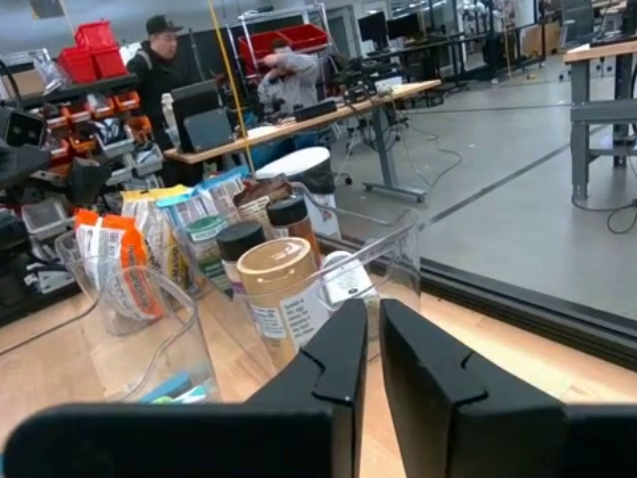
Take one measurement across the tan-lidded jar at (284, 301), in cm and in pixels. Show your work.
Actual span ≈ 5.5 cm
Endpoints: (252, 311), (320, 291)
Span in pixels = sqrt((320 - 252)^2 + (311 - 291)^2) = 71 px
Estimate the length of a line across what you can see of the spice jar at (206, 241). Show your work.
Actual span ≈ 6.6 cm
Endpoints: (205, 219), (209, 279)
Span in pixels = sqrt((209 - 205)^2 + (279 - 219)^2) = 60 px
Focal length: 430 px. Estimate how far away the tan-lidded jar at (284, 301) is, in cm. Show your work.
Distance from the camera = focal length * actual span / span in pixels = 430 * 5.5 / 71 = 33.3 cm
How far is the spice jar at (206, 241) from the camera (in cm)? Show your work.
Distance from the camera = focal length * actual span / span in pixels = 430 * 6.6 / 60 = 47.3 cm
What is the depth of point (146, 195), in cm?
61.0
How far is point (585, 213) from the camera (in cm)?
238.1
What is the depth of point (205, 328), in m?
0.480
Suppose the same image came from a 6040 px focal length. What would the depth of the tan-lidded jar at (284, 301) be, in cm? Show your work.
Distance from the camera = focal length * actual span / span in pixels = 6040 * 5.5 / 71 = 467.9 cm
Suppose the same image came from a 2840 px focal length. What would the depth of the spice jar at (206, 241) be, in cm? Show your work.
Distance from the camera = focal length * actual span / span in pixels = 2840 * 6.6 / 60 = 312.4 cm
